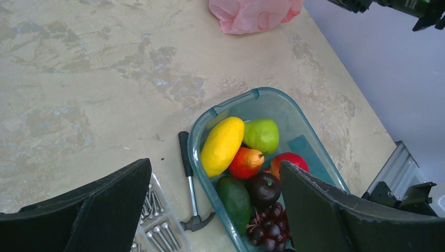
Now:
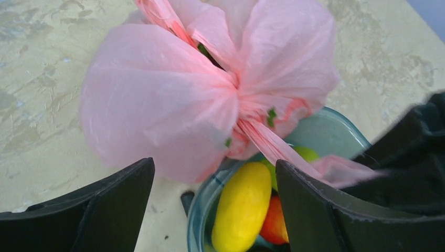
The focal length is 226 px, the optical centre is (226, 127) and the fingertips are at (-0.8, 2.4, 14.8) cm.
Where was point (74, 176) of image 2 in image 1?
[106, 99]
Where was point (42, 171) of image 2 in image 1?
[85, 89]
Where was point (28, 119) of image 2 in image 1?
[84, 54]
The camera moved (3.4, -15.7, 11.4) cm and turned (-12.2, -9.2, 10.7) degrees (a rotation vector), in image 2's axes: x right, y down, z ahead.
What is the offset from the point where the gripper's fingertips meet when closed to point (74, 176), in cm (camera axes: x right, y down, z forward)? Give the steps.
Match in image 1: (106, 99)
Lens distortion: small
Without the rotation = (106, 99) rotated by (12.2, 9.2, -10.7) degrees = (138, 71)
Parallax in y = 71 − 176 = -105 px
Pixels from centre = 71 − 127 = -56 px
Depth = (focal length × move down − pixels from centre × move ahead) ÷ parallax = (226 × (-15.7) − (-56) × 11.4) ÷ (-105) = (-3548.2 − (-638.4)) ÷ (-105) = -2909.8 ÷ (-105) = 27.7 cm
Right of the camera ≈ -18.9 cm
Down from the camera ≈ 6.0 cm
Offset = (right, down, depth) − fingertips = (-18.9, 6.0, 27.7) − (-0.8, 2.4, 14.8) = (-18.1, 3.6, 12.9) cm
Between the fingers? no
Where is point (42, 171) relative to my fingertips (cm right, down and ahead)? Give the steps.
Match in image 1: (85, 89)
Lens distortion: small
Without the rotation = (85, 89) rotated by (12.2, 9.2, -10.7) degrees = (117, 66)
Parallax in y = 66 − 171 = -105 px
Pixels from centre = 66 − 127 = -61 px
Depth = (focal length × move down − pixels from centre × move ahead) ÷ parallax = (226 × (-15.7) − (-61) × 11.4) ÷ (-105) = (-3548.2 − (-695.4)) ÷ (-105) = -2852.8 ÷ (-105) = 27.2 cm
Right of the camera ≈ -22.4 cm
Down from the camera ≈ 5.3 cm
Offset = (right, down, depth) − fingertips = (-22.4, 5.3, 27.2) − (-0.8, 2.4, 14.8) = (-21.6, 2.9, 12.4) cm
Between the fingers? no
